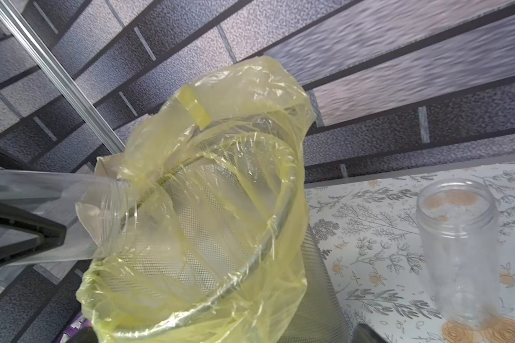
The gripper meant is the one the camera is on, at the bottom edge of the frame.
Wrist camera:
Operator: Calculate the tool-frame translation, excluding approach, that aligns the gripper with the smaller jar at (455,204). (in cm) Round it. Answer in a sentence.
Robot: The sideways and vertical offset from the gripper's axis to the smaller jar at (455,204) is 21 cm right and 2 cm down.
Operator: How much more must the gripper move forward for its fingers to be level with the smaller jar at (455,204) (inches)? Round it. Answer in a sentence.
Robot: The forward offset of the smaller jar at (455,204) from the gripper's fingertips along the tool axis is 5 in.
